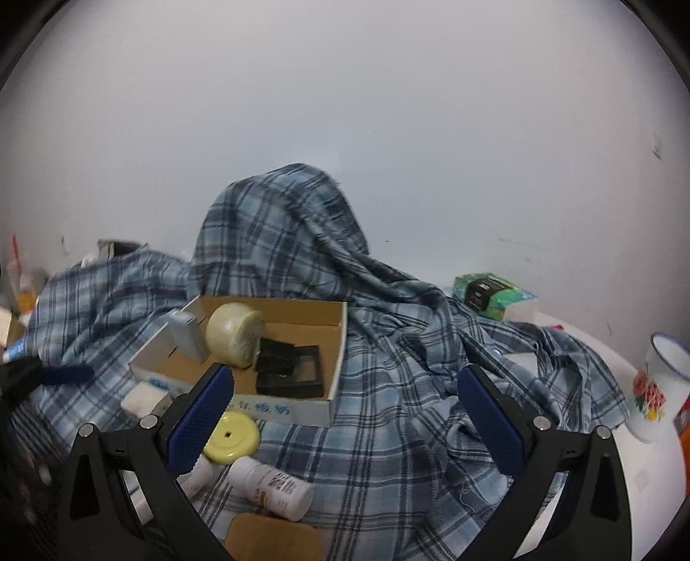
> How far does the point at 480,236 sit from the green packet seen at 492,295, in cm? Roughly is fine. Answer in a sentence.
The real-world distance between the green packet seen at 492,295 and the point at 480,236 is approximately 17 centimetres.
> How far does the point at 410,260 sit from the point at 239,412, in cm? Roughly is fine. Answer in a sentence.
The real-world distance between the point at 239,412 and the point at 410,260 is approximately 41 centimetres.
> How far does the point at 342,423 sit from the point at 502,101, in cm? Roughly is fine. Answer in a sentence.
The real-world distance between the point at 502,101 and the point at 342,423 is approximately 61 centimetres.
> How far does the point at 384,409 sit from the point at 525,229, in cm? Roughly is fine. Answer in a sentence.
The real-world distance between the point at 525,229 and the point at 384,409 is approximately 48 centimetres.
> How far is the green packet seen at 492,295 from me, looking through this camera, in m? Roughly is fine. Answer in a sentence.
The camera sees the green packet seen at 492,295 at a depth of 0.37 metres.
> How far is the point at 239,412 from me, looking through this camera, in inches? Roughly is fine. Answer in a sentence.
Along the camera's viewing axis, the point at 239,412 is 9 inches out.
